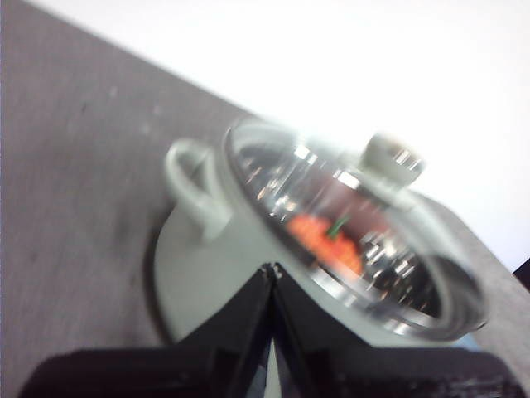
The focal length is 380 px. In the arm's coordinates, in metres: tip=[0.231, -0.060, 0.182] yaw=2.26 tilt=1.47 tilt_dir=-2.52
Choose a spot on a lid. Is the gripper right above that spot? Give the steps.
Lid: at (416, 273)
Going straight down, the gripper lands: below the picture
Gap right in the picture ≈ 0.190 m
Gap up in the picture ≈ 0.188 m
Picture right, in the arm's axes = (cos(yaw), sin(yaw)) = (cos(2.26), sin(2.26)) = (-0.636, 0.772)
Picture up, in the arm's axes = (-sin(yaw), cos(yaw)) = (-0.772, -0.636)
Move = gap right · picture right + gap up · picture up = 0.190 · (-0.636, 0.772) + 0.188 · (-0.772, -0.636) = (-0.266, 0.027) m
Target = tip + move = (0.231, -0.060) + (-0.266, 0.027) = (-0.035, -0.033) m
Length of the move = √((-0.266)² + 0.027²) = 0.267 m
Lined up (within 0.02 m)? 0.267 ≥ 0.02, so no
